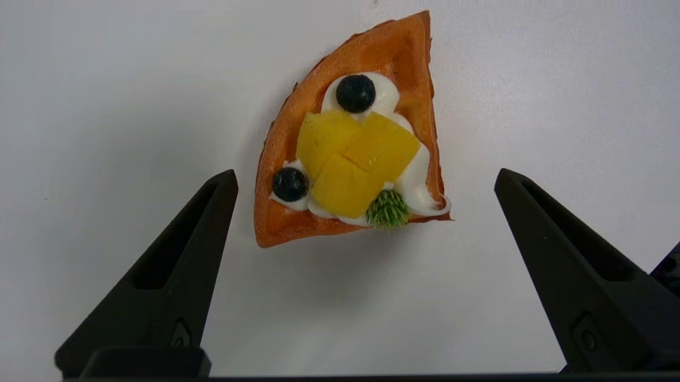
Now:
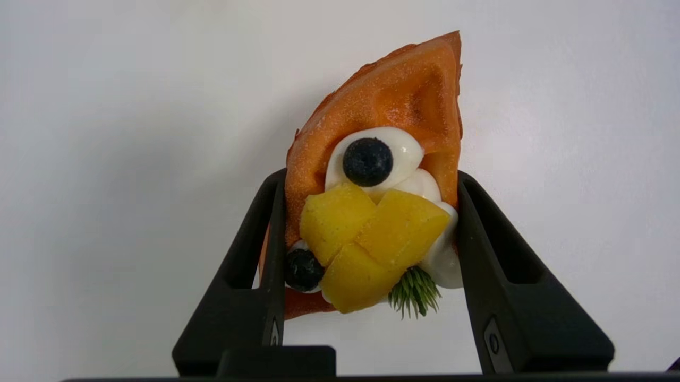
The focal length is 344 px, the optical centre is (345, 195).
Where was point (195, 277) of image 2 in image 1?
[126, 199]
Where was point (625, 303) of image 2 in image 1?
[608, 194]
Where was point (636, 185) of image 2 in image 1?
[618, 53]
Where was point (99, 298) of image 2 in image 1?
[24, 232]
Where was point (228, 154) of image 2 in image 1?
[142, 53]
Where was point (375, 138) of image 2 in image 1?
moved
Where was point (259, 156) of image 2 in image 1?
[177, 53]
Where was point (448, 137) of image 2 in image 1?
moved
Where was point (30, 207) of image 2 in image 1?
out of view
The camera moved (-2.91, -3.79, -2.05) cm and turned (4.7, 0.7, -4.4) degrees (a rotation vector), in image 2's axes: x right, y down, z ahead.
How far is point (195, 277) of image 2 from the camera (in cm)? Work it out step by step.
Same point in image 1: (126, 199)
Lens distortion: small
With the camera's turn undone = (126, 199) rotated by (-4.7, -0.7, 4.4) degrees = (119, 210)
Shift in x = 119 - 195 = -76 px
Pixels from centre = 119 - 345 = -226 px
Depth = (focal length · move right - pixels from centre · move ahead) / shift = (344 · (-2.91) - (-226) · (-2.05)) / (-76) = (-1001.04 - 463.3) / (-76) = -1464.34 / (-76) = 19.3 cm
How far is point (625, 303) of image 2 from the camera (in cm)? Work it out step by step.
Same point in image 1: (608, 194)
Lens distortion: small
With the camera's turn undone = (608, 194) rotated by (-4.7, -0.7, 4.4) degrees = (601, 242)
Shift in y = 242 - 303 = -61 px
Pixels from centre = 242 - 195 = 47 px
Depth = (focal length · move down - pixels from centre · move ahead) / shift = (344 · (-3.79) - 47 · (-2.05)) / (-61) = (-1303.76 - (-96.35)) / (-61) = -1207.41 / (-61) = 19.8 cm
